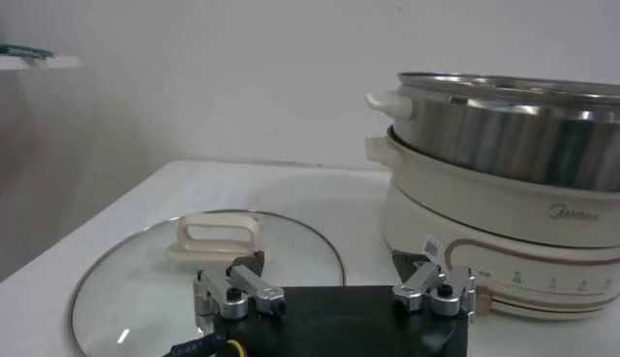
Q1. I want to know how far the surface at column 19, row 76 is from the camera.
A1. 65.9 cm

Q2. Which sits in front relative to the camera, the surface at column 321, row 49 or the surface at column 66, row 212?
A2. The surface at column 321, row 49

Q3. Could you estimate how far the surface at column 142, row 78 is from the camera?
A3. 65.4 cm

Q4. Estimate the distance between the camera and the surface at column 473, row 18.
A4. 59.1 cm

